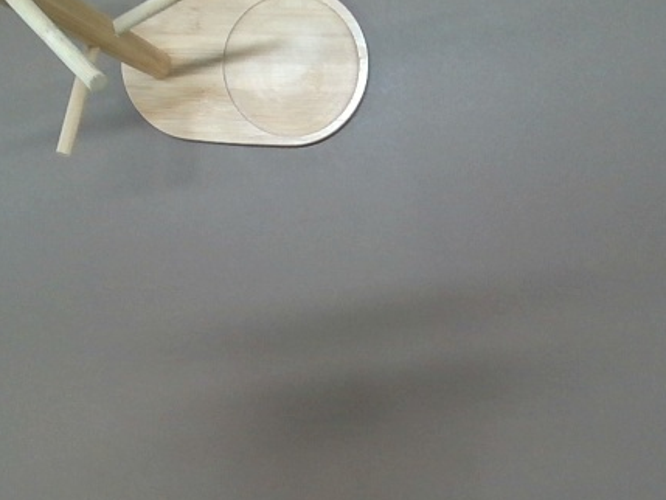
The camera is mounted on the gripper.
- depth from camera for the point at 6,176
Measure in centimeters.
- Estimated at 57.3 centimeters.
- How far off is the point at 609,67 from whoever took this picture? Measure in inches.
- Approximately 20.8 inches.
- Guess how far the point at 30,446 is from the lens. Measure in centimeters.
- Approximately 60.5 centimeters.
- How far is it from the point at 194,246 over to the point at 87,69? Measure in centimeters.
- 29.3 centimeters
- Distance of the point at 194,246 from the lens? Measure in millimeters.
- Close to 570 millimeters.
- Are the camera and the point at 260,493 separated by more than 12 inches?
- Yep.
